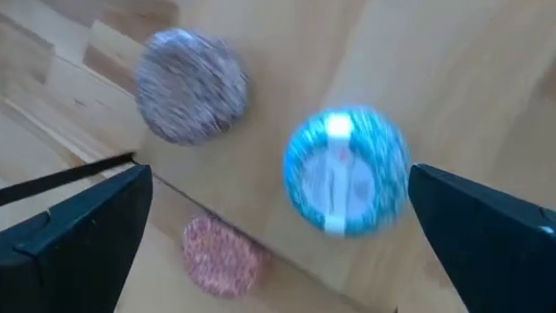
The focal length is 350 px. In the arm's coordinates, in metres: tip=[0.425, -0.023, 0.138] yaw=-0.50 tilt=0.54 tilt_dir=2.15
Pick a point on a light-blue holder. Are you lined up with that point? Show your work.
Light-blue holder: at (346, 171)
Spot straight below the gripper: (333, 145)
Offset right in the image ≈ 0.007 m
Offset up in the image ≈ -0.010 m
Image right, in the arm's axes = (cos(yaw), sin(yaw)) = (cos(-0.50), sin(-0.50)) = (0.878, -0.479)
Image up, in the arm's axes = (-sin(yaw), cos(yaw)) = (0.479, 0.878)
Move = offset right × image right + offset up × image up = 0.007 × (0.878, -0.479) + (-0.010) × (0.479, 0.878) = (0.001, -0.012) m
Goal = tip + move = (0.425, -0.023) + (0.001, -0.012) = (0.426, -0.035) m
Distance to move = √(0.001² + (-0.012)²) = 0.012 m
Lined up (within 0.02 m)? 0.012 < 0.02, so yes
